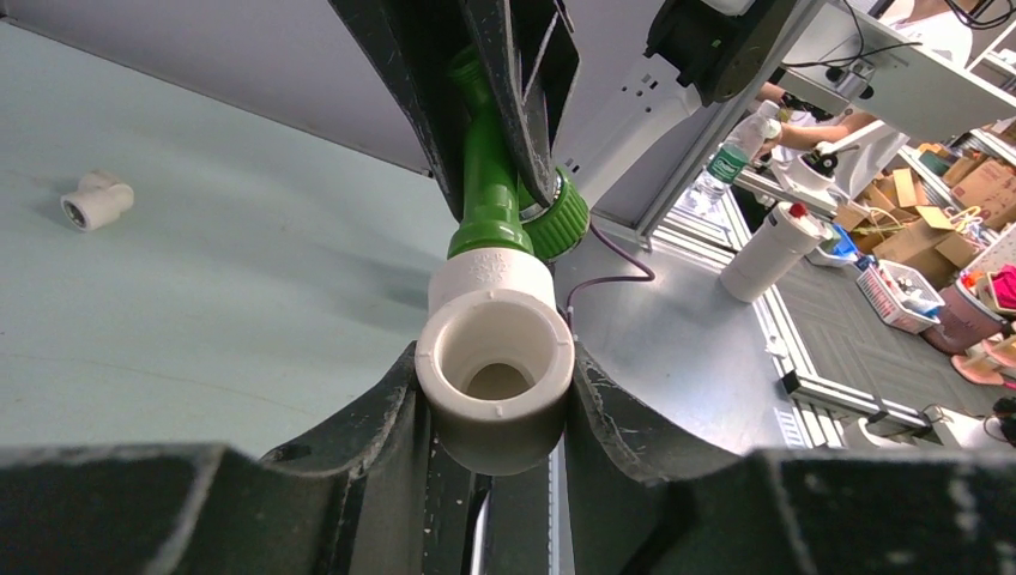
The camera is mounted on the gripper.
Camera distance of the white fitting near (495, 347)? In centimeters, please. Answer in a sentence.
The camera sees the white fitting near (495, 347) at a depth of 12.6 centimeters.
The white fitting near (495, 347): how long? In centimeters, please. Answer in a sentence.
In real life, the white fitting near (495, 347) is about 5.7 centimeters long.
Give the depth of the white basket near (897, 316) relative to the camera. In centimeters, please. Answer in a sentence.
The range from the camera to the white basket near (897, 316) is 310.1 centimeters.
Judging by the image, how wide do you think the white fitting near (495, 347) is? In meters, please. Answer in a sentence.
The estimated width of the white fitting near (495, 347) is 0.033 meters.
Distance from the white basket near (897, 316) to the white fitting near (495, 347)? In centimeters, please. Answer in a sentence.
The straight-line distance between the white fitting near (495, 347) and the white basket near (897, 316) is 379.6 centimeters.
